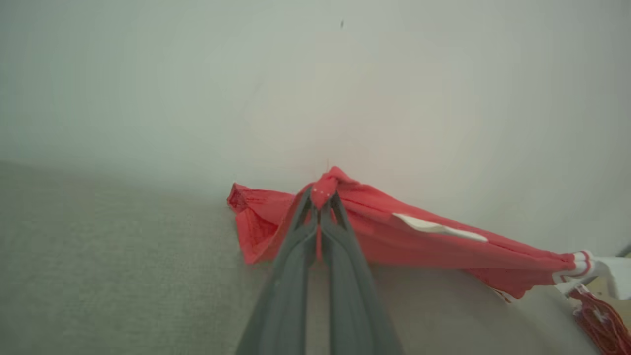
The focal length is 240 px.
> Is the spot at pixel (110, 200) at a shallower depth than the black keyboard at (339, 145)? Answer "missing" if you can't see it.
missing
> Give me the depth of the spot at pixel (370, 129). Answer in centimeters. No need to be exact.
42 cm
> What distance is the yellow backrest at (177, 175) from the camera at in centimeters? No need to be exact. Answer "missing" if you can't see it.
missing
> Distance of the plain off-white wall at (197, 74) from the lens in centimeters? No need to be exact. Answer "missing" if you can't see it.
33 cm
